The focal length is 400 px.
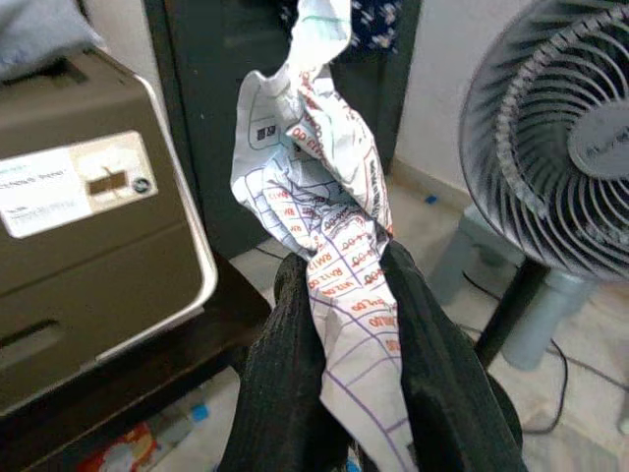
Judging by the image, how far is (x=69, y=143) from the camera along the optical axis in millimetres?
267

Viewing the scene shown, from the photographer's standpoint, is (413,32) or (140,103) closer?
(140,103)

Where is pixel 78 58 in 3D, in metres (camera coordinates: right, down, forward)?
(-0.206, -0.155, 0.347)

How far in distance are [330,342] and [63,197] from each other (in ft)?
0.906

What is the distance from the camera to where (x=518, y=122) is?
1.243 ft

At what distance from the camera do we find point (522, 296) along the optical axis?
1.890ft

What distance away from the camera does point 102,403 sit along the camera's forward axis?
410 millimetres

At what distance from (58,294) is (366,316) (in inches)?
11.81

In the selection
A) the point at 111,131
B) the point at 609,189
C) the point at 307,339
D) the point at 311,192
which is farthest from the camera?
the point at 609,189

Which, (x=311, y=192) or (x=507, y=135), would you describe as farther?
(x=507, y=135)

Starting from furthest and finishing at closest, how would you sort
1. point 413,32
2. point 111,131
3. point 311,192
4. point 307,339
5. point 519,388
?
1. point 413,32
2. point 519,388
3. point 111,131
4. point 311,192
5. point 307,339

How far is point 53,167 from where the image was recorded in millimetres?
265

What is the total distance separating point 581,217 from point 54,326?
456mm

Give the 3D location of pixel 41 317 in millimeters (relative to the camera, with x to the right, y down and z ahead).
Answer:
(-197, 59, 289)

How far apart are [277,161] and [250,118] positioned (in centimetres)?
1.1

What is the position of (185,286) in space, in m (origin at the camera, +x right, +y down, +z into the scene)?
(-0.115, 0.046, 0.359)

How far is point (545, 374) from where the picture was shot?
91.0cm

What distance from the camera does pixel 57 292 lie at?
29.0 centimetres

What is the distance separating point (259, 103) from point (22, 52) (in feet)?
1.118

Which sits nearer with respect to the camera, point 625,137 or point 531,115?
point 625,137

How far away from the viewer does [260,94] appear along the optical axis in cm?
8.4

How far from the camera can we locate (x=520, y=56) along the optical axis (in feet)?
1.153
